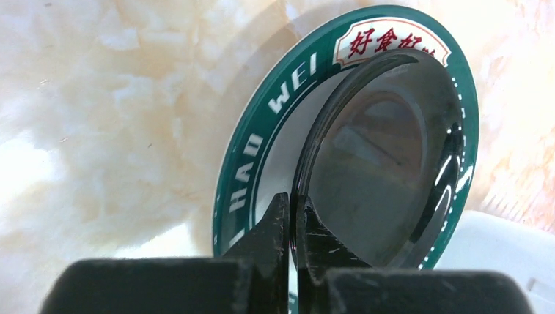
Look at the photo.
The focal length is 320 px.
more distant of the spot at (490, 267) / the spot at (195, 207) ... The spot at (490, 267)
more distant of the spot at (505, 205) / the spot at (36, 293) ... The spot at (505, 205)
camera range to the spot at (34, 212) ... 116 mm
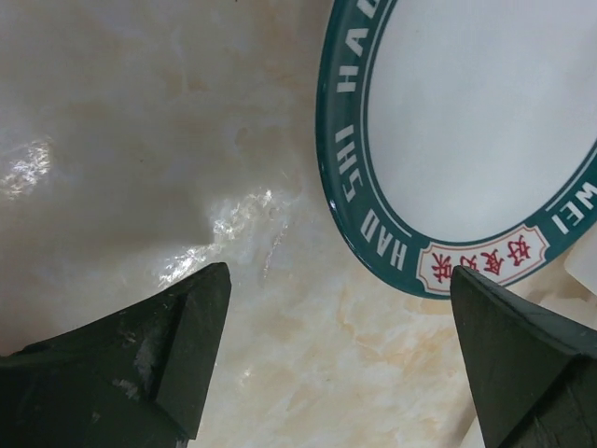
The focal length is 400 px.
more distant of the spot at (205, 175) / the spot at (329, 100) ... The spot at (205, 175)
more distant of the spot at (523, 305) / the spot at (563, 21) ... The spot at (563, 21)
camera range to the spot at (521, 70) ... 177 mm
